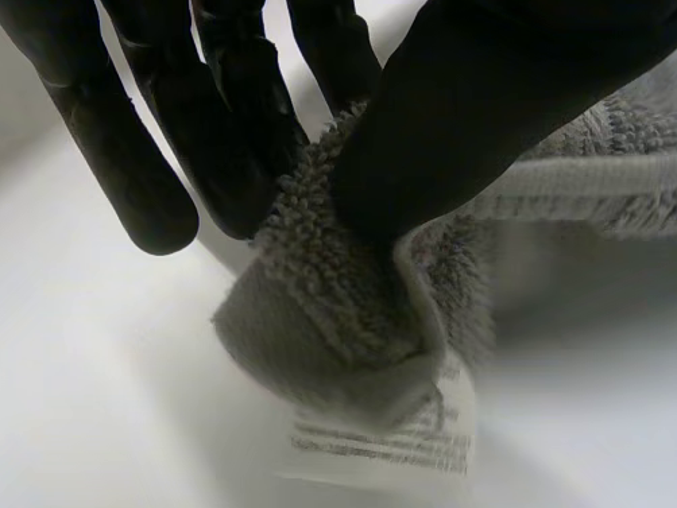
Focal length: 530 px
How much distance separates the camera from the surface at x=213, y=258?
29.3 centimeters
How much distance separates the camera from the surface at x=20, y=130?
55.2 centimeters
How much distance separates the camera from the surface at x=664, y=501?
15.2 centimeters
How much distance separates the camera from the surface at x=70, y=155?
53.0 centimeters
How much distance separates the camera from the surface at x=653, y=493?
15.4 centimeters
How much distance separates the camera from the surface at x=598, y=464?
16.1 centimeters
